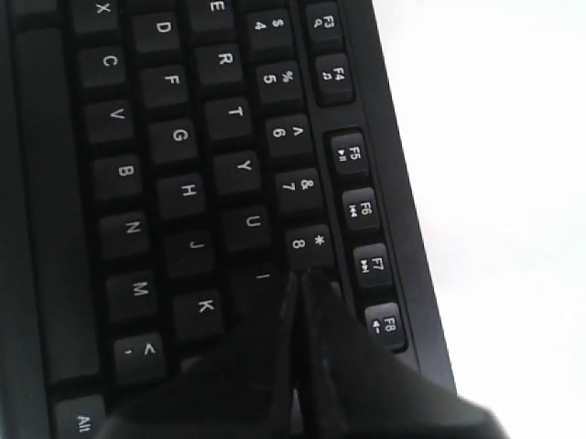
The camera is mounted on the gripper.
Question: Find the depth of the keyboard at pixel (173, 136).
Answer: Roughly 15.1cm

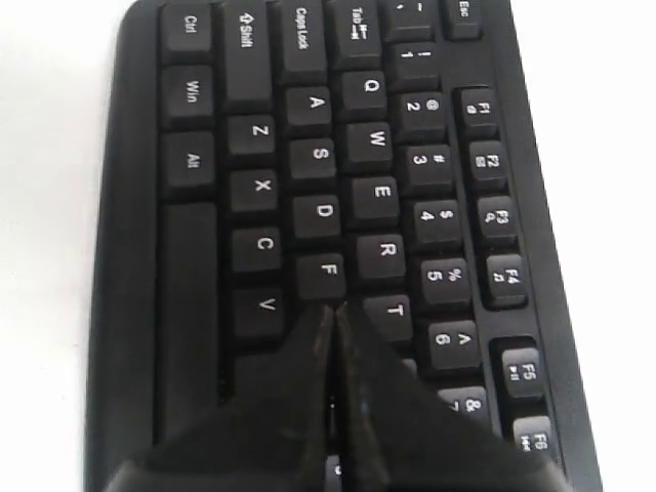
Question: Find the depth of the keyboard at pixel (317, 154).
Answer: Roughly 16.5cm

